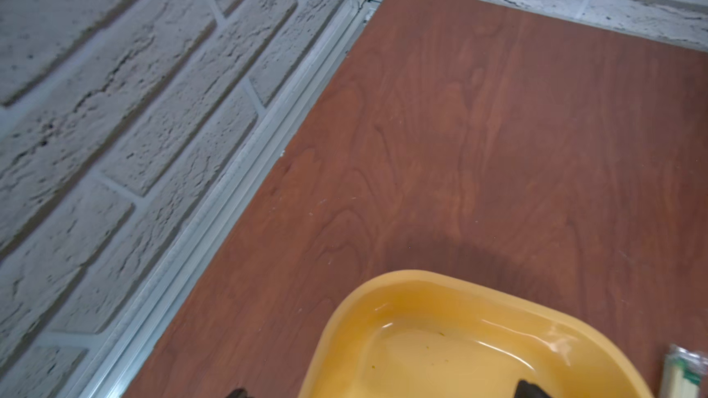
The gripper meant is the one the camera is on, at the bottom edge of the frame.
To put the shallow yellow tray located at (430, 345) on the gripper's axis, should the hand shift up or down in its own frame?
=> The gripper should go down.
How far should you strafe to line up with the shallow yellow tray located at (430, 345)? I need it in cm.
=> That's 3.0 cm to the right.
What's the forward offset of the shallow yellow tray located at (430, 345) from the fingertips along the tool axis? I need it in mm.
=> It's 82 mm.
